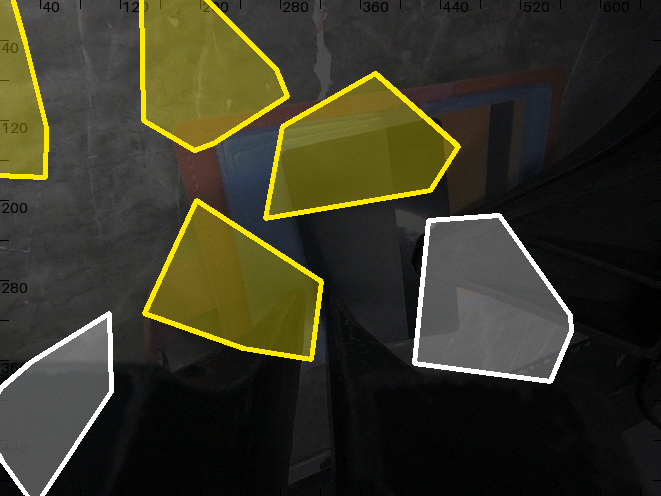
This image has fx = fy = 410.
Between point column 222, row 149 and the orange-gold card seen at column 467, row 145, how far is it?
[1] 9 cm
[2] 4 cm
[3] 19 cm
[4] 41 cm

1

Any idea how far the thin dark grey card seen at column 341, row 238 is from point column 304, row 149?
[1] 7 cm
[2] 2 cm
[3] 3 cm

3

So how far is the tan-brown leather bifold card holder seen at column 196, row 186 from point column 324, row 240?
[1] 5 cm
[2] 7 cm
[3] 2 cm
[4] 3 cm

1

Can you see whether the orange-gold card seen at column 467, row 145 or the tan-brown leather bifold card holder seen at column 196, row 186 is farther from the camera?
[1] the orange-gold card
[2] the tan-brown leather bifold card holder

1

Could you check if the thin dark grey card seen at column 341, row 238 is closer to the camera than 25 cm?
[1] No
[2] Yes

2

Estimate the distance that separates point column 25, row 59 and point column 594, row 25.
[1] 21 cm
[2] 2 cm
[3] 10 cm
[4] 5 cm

1

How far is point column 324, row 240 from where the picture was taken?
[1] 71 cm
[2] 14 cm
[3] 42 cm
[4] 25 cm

2

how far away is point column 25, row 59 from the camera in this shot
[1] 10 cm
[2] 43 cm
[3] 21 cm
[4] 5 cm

1

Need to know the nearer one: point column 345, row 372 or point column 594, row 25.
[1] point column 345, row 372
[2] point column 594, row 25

1

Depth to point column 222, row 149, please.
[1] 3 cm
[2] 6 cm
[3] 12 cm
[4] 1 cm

3

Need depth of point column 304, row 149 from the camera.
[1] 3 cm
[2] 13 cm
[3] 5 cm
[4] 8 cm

2

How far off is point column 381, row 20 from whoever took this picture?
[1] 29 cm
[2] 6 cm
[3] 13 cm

3

